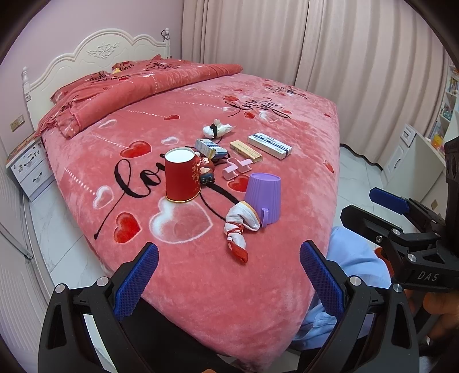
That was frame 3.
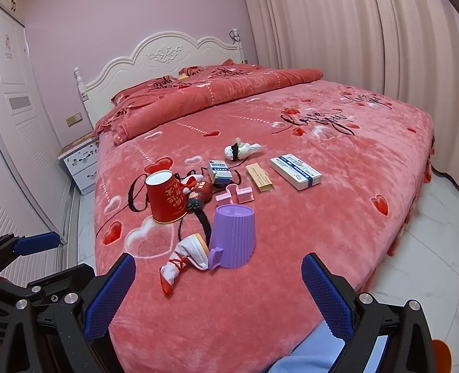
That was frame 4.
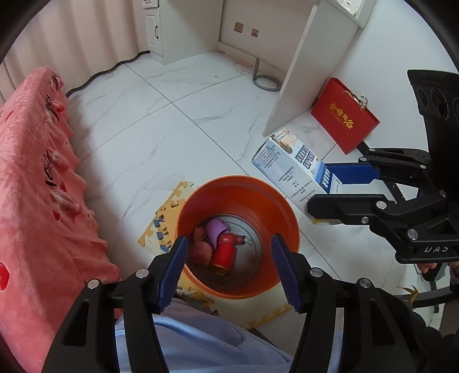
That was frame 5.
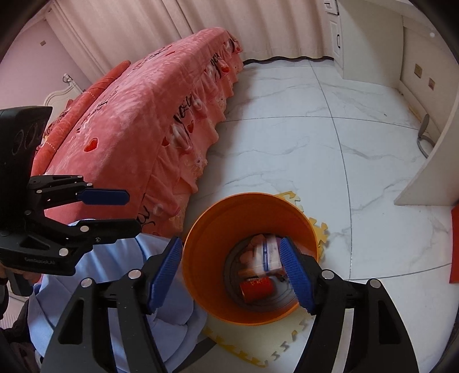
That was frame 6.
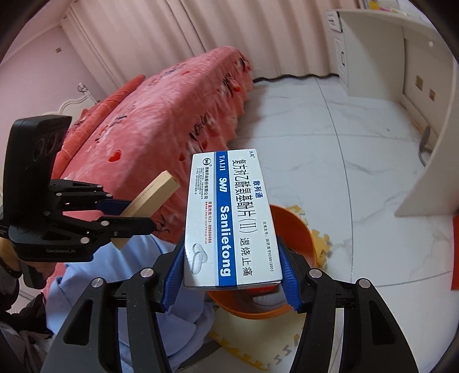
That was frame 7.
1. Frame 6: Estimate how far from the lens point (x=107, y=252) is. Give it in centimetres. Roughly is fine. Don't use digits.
twenty-three centimetres
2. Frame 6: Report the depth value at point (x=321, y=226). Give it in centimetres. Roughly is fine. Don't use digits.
fifty-five centimetres
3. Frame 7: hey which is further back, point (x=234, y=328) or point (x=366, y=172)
point (x=366, y=172)
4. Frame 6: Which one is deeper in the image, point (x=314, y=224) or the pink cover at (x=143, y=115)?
point (x=314, y=224)
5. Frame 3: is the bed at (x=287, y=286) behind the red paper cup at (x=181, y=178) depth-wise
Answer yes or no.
no
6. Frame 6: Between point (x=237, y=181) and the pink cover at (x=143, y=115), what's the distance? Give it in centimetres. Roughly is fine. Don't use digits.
forty-seven centimetres
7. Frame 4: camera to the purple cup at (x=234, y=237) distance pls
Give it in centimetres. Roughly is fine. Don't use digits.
twenty-six centimetres
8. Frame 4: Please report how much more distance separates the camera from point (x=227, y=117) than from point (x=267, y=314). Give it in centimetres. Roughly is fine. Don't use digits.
sixty-three centimetres
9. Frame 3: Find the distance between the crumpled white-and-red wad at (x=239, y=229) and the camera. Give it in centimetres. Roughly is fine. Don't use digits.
twenty-six centimetres
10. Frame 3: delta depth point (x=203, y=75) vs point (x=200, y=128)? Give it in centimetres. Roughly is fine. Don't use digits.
fifty-five centimetres
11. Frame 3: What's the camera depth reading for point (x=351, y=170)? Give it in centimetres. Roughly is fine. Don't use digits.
one hundred thirty-nine centimetres
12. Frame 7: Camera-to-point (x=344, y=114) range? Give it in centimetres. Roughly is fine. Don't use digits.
ninety centimetres
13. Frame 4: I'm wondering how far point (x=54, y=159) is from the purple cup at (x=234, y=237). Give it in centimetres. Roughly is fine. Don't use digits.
one hundred eighty-four centimetres
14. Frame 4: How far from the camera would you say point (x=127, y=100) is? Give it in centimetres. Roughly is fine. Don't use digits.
one hundred twenty-one centimetres
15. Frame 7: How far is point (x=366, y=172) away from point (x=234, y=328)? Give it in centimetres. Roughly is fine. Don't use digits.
eighty-five centimetres
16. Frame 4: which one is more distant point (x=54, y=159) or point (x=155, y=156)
point (x=54, y=159)
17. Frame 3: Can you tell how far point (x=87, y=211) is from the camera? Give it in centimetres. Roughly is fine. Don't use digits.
twenty-nine centimetres
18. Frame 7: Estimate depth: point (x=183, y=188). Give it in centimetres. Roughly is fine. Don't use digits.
sixty-one centimetres
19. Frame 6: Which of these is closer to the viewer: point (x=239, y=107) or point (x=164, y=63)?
point (x=164, y=63)
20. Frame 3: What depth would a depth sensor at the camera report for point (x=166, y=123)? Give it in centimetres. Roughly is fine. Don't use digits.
fifty-four centimetres
